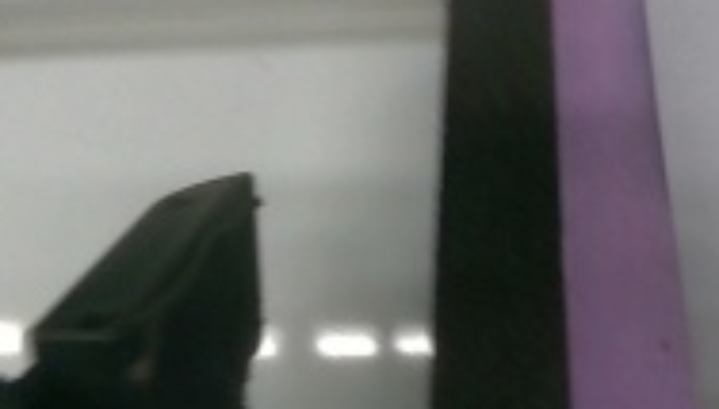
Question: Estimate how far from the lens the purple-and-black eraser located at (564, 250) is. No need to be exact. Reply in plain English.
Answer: The depth at the purple-and-black eraser located at (564, 250) is 0.10 metres.

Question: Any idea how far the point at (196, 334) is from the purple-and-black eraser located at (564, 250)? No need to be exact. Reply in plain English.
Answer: The distance from the point at (196, 334) to the purple-and-black eraser located at (564, 250) is 0.04 metres.

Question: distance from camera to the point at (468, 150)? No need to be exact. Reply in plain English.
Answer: The point at (468, 150) is at a depth of 0.10 metres.

